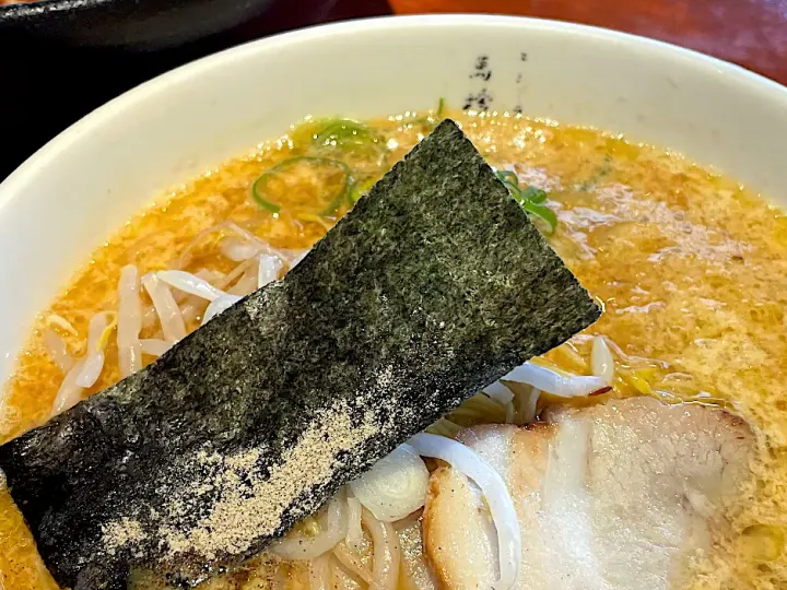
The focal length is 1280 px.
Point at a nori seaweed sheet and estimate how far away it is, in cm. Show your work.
Pixel: (293, 385)
Edge pixels: (45, 561), (528, 221)
Apparent size = √((528 − 45)² + (561 − 221)²) = 591 px
Actual size ≈ 11.0 cm
Depth = focal length × actual size ÷ apparent size = 1280 × 11.0 ÷ 591 = 23.8 cm
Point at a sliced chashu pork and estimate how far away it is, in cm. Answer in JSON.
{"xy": [592, 537], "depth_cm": 24.1}
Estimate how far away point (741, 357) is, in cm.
26.8
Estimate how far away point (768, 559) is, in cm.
23.8
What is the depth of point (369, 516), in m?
0.244
